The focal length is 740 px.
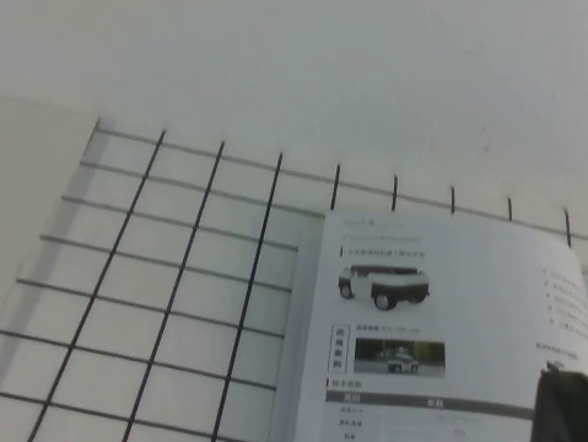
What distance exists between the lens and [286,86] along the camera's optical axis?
569 millimetres

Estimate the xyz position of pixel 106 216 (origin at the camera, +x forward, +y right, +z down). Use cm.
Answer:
(54.5, -13.7, -0.3)

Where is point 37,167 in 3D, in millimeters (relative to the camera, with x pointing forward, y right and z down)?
(564, -193, -40)

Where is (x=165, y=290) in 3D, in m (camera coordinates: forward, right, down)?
(0.508, -0.088, 0.048)

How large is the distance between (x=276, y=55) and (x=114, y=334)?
0.757 ft

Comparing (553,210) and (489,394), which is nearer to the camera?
(489,394)

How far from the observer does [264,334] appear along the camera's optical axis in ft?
1.630

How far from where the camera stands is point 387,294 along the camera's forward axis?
1.660ft

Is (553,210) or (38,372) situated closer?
(38,372)

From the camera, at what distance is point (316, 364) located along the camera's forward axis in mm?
467

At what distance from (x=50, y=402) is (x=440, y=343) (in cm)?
24.1

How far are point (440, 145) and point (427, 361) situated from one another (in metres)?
0.201

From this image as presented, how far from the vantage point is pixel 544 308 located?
19.38 inches

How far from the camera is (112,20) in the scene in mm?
544

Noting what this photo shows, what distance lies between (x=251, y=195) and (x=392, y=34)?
0.163 m

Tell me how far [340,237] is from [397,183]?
9.6 centimetres

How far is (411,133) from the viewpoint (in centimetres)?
58.8

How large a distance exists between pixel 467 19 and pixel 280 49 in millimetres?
133

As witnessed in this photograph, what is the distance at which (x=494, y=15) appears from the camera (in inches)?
19.61

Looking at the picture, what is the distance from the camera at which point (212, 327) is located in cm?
49.3
